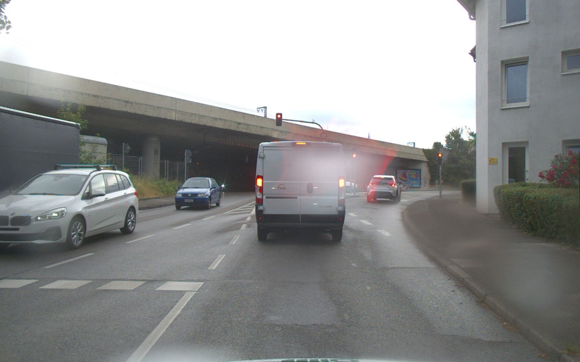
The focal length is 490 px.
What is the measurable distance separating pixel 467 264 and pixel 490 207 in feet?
32.8

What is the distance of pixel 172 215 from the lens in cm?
1793

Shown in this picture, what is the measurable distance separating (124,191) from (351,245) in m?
5.91

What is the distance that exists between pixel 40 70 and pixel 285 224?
2758cm

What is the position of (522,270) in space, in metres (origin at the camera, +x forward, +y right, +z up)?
(7.17, 3.35, -1.30)

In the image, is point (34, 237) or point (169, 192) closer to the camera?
point (34, 237)

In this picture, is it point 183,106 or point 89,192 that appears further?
point 183,106

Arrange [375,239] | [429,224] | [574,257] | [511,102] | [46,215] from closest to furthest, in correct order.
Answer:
[574,257], [46,215], [375,239], [429,224], [511,102]

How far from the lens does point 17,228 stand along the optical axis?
969 cm

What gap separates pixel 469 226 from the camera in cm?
1342

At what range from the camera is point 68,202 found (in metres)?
10.0

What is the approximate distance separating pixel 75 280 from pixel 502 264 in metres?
6.44

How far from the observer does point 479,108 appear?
19.5 metres

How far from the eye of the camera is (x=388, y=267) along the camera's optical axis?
805cm

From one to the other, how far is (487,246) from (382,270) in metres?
2.90

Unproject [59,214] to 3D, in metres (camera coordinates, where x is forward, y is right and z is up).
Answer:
(9.87, -4.77, -0.70)

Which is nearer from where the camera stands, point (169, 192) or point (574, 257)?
point (574, 257)

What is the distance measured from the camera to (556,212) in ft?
32.8

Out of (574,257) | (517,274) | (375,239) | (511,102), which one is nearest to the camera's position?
(517,274)

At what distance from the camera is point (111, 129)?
39.7 metres

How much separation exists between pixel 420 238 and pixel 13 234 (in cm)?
850

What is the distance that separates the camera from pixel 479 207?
64.2 feet

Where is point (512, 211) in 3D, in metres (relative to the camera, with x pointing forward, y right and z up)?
(13.46, 6.01, -0.88)
